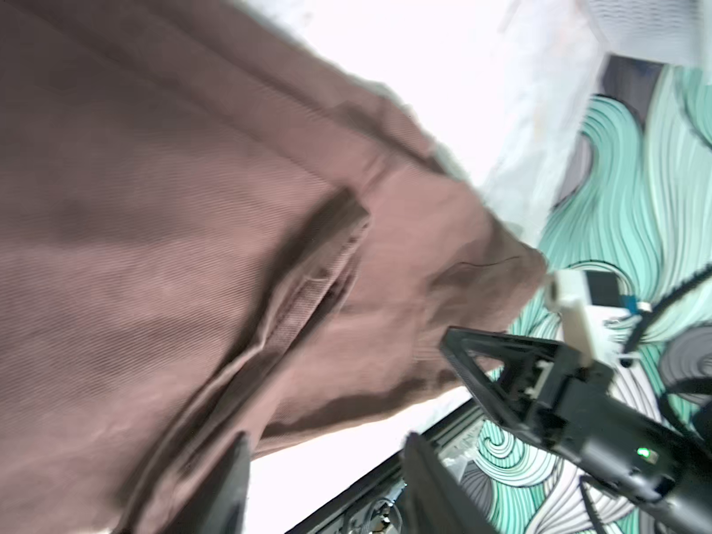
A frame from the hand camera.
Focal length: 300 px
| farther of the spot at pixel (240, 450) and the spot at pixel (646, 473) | The spot at pixel (646, 473). |
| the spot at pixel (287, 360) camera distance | 18 cm. |
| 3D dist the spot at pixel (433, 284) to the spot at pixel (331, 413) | 14 cm. |
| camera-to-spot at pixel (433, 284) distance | 29 cm. |
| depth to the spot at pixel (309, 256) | 16 cm. |
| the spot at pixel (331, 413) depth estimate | 25 cm. |
